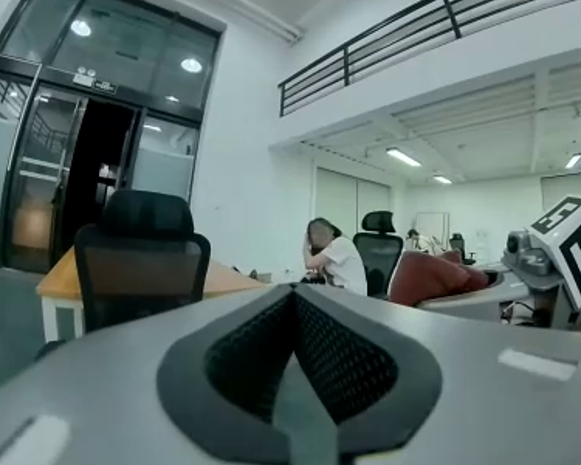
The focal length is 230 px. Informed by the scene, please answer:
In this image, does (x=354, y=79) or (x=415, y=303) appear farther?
(x=354, y=79)

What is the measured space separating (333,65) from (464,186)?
5272mm

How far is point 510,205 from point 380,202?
3.555 metres

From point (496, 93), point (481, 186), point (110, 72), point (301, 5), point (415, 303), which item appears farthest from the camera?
point (481, 186)

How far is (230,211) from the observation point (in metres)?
3.550

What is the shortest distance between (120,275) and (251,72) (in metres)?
4.015

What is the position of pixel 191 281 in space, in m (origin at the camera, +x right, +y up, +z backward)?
(-0.391, -0.205, -0.919)

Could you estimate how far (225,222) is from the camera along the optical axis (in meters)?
3.524

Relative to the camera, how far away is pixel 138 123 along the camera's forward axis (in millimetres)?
2722

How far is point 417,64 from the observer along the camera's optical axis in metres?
1.773

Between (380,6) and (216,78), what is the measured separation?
2.758m

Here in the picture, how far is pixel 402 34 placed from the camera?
1991 millimetres

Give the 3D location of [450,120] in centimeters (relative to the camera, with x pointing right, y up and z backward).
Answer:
(227.8, 147.4, -265.2)

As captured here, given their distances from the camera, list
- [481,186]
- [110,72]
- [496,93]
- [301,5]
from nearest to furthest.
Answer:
1. [496,93]
2. [110,72]
3. [301,5]
4. [481,186]

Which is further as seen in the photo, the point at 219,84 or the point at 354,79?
the point at 219,84

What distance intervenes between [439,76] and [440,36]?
604 millimetres

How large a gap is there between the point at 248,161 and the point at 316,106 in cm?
142.7

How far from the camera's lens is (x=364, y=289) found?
1603 millimetres

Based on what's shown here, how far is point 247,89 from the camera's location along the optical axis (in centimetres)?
346.1

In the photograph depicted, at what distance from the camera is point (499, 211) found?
498.6cm

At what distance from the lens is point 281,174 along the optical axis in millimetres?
4088

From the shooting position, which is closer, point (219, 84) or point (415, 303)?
point (415, 303)

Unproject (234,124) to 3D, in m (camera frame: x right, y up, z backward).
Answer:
(-0.914, 1.701, -3.427)
